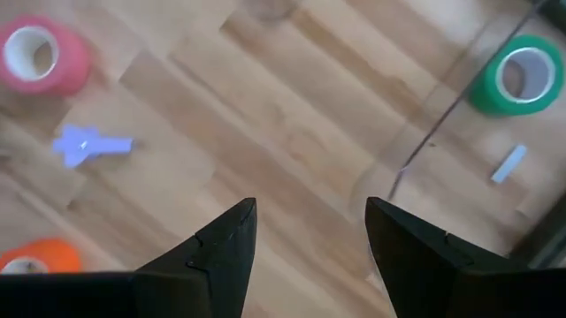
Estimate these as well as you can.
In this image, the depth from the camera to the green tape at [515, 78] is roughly 247 millimetres.
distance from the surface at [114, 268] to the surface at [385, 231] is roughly 276 millimetres
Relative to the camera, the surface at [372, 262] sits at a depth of 265 millimetres.
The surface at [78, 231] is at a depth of 265 millimetres.
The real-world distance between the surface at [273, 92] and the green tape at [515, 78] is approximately 211 millimetres.
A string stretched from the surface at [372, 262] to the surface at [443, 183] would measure 97 millimetres.
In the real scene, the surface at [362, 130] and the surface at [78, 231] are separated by 280 millimetres, point to point.
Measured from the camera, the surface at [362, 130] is 257 millimetres away.
